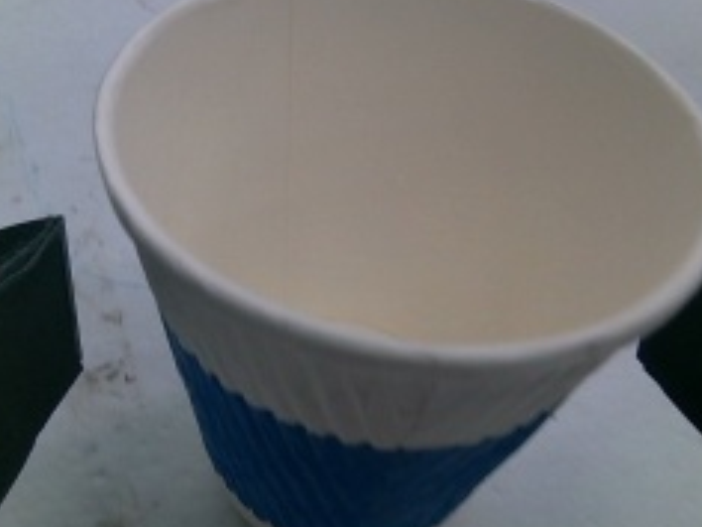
Operator: Which is nearer to us in this shot, the surface at (260, 430) or the surface at (435, 72)?
Robot: the surface at (260, 430)
Operator: Which is nearer to us in this shot, the surface at (334, 114) or the surface at (227, 519)?
Robot: the surface at (334, 114)
Operator: Which is nearer to us in this shot, the surface at (37, 28) or the surface at (465, 507)?
Robot: the surface at (465, 507)
Operator: For this image, determine the depth of the surface at (346, 7).
Robot: about 4.2 inches
Operator: How far does the surface at (435, 72) sit from the surface at (334, 114)?
Robot: about 0.8 inches
Operator: Measure the surface at (37, 28) to the surface at (465, 507), straight line.
Robot: about 9.8 inches
